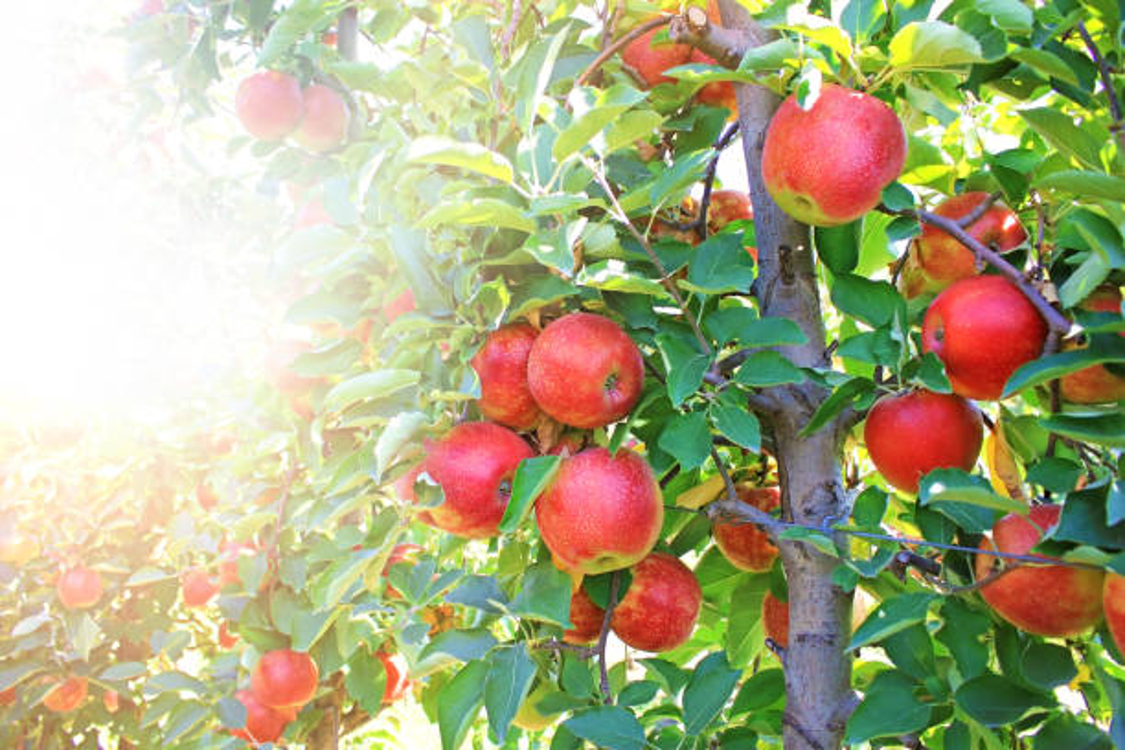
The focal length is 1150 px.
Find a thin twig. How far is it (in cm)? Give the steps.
Position in the image: (618, 46)
Edges: (574, 81), (671, 17)
Size in the image = √((671 - 574)² + (81 - 17)²) = 116 px
True size ≈ 7.9 cm
Depth = focal length · true size / size in the image = 1150 · 7.9 / 116 = 78.3 cm
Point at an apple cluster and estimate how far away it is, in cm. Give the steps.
Position in the image: (293, 111)
Edges: (236, 94), (346, 127)
Size in the image = √((346 - 236)² + (127 - 94)²) = 115 px
True size ≈ 13.1 cm
Depth = focal length · true size / size in the image = 1150 · 13.1 / 115 = 131.0 cm
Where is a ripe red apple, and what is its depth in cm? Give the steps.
Position in the image: (831, 155)
Edges: (771, 195), (896, 116)
Size in the image = √((896 - 771)² + (195 - 116)²) = 148 px
True size ≈ 9.1 cm
Depth = focal length · true size / size in the image = 1150 · 9.1 / 148 = 70.7 cm
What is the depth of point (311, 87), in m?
1.332
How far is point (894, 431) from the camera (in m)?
0.711
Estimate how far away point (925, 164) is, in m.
0.829
